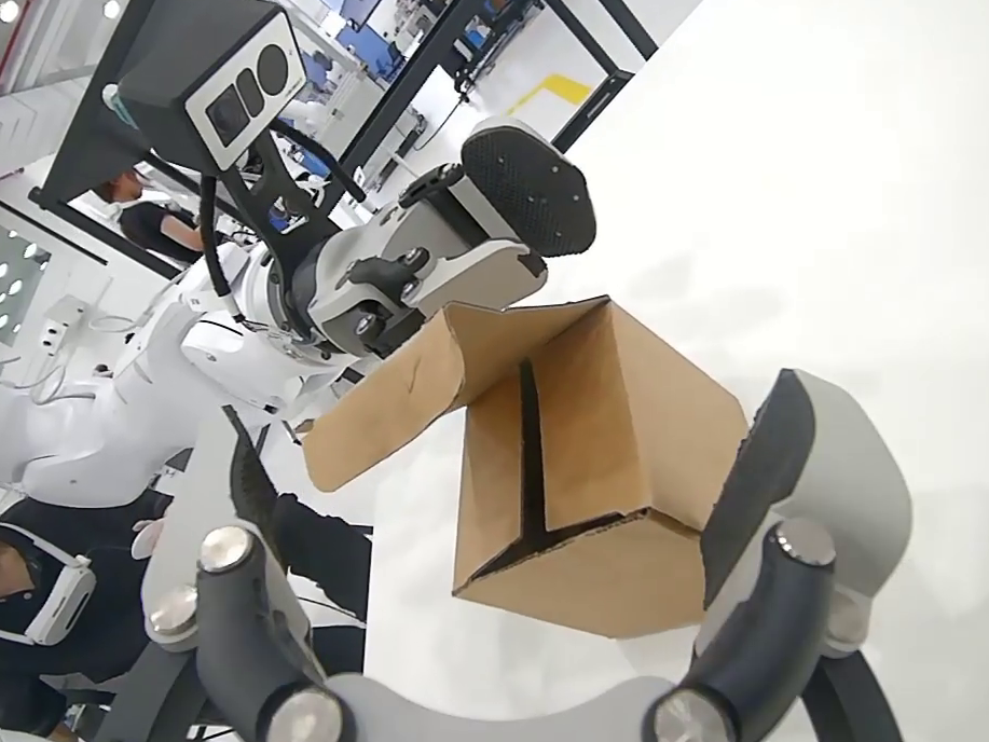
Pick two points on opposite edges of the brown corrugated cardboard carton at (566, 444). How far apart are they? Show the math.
True span ≈ 10.9 cm
Opposite edges: (454, 588), (653, 333)
Apparent span = √((653 − 454)² + (588 − 333)²) = 323 px
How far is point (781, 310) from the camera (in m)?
0.235
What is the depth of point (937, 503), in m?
0.153
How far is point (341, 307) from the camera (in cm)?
21.8
